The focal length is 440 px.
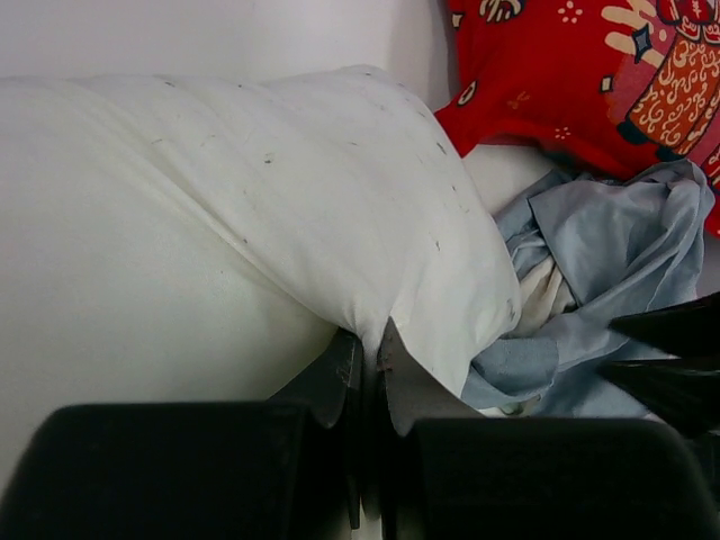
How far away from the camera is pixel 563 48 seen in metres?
0.456

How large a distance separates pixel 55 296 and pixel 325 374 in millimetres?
75

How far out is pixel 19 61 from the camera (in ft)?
1.266

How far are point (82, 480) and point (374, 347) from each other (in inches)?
3.40

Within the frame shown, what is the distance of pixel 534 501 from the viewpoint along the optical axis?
0.030m

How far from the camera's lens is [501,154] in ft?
2.082

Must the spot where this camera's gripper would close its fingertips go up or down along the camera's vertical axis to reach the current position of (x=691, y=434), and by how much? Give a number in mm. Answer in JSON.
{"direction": "down", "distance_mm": 100}

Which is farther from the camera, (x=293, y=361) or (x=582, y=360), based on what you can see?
(x=582, y=360)

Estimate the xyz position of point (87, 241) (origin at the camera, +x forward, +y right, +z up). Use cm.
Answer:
(11.5, -7.4, 0.8)

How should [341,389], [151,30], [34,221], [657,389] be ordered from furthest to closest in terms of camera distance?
[151,30], [657,389], [34,221], [341,389]

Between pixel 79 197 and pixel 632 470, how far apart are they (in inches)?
5.20

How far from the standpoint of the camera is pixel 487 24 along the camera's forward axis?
503 mm

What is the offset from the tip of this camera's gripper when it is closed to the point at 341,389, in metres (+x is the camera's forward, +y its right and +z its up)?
(-0.063, -0.006, -0.004)

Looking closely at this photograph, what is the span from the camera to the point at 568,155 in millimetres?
608

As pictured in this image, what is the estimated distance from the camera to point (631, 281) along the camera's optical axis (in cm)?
51.5

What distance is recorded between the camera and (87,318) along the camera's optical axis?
113 mm

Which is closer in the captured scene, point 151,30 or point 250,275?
point 250,275

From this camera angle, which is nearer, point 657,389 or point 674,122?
point 657,389

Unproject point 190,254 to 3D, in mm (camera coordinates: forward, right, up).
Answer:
(123, -49, 4)

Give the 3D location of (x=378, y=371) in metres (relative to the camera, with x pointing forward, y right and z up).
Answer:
(0.099, 0.003, -0.023)

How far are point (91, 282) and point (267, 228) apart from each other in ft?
0.157

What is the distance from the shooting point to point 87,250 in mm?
115

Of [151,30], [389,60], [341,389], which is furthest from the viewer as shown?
[389,60]

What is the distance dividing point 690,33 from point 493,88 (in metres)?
0.241

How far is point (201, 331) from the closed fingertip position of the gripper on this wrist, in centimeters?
5.4

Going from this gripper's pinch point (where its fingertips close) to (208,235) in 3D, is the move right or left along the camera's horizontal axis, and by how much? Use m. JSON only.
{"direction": "left", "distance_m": 0.046}

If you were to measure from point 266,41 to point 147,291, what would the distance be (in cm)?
47.4
